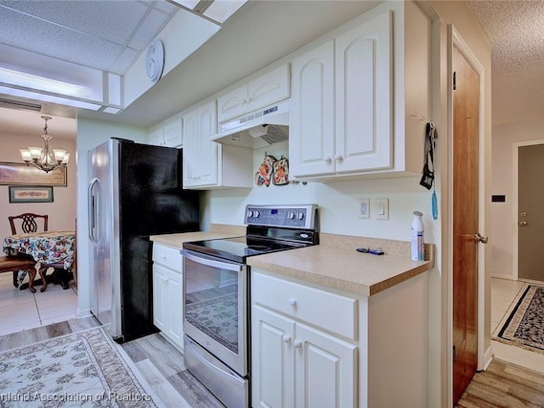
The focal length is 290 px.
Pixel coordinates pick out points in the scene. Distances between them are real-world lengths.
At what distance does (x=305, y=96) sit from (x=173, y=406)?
77.4 inches

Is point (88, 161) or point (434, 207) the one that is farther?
point (88, 161)

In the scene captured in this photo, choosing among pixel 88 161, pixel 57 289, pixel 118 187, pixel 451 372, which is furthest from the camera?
pixel 57 289

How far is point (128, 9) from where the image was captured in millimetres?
1917

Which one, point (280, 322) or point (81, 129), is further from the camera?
point (81, 129)

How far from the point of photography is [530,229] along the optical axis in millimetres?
4014

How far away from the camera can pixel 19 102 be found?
271 centimetres

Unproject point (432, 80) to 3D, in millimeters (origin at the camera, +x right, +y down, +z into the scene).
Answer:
(852, -653, 1481)

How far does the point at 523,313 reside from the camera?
2886 millimetres

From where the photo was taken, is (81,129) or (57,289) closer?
(81,129)

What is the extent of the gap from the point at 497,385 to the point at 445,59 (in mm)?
2051

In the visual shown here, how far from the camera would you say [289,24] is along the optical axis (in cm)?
154

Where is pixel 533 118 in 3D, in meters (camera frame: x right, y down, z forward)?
(3.74, -1.23, 3.93)

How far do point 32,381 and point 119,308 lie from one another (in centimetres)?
66

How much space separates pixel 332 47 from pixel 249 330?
1591 millimetres

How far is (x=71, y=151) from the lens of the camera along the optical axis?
5.88m

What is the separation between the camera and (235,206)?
273cm

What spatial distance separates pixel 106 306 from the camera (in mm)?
2637

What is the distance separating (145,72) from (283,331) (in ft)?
7.55

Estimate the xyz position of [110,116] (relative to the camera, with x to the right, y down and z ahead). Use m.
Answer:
(-1.72, -0.94, 3.13)

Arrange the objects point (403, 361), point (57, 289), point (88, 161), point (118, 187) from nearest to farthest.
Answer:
point (403, 361) < point (118, 187) < point (88, 161) < point (57, 289)

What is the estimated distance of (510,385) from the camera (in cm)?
179

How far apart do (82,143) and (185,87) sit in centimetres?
162
